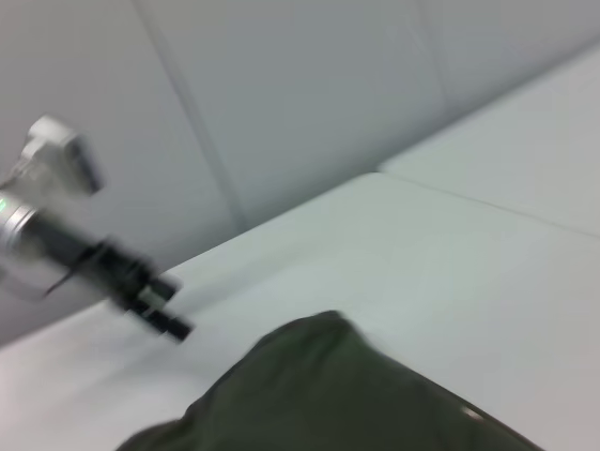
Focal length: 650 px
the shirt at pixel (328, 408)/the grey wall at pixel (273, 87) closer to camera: The shirt.
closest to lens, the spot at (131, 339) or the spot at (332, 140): The spot at (131, 339).
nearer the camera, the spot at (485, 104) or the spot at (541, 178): The spot at (541, 178).
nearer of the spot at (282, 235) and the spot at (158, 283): The spot at (158, 283).
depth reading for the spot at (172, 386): 0.59 m.
